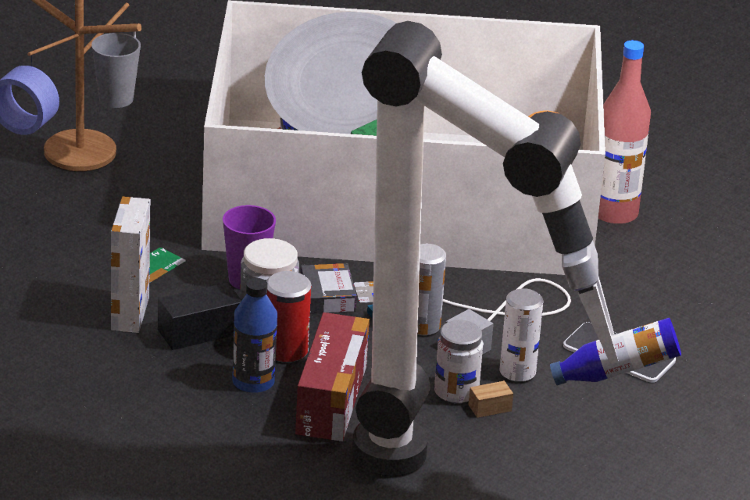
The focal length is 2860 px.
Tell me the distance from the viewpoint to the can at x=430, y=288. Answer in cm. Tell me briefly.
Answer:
About 418 cm.
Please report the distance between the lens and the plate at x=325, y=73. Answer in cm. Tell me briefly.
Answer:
Around 450 cm.
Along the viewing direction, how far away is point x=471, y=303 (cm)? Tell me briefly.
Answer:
Depth: 430 cm.
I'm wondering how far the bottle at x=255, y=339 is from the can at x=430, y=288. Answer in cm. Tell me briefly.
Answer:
About 30 cm.
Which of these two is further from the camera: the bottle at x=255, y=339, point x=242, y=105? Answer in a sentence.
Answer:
That's point x=242, y=105.
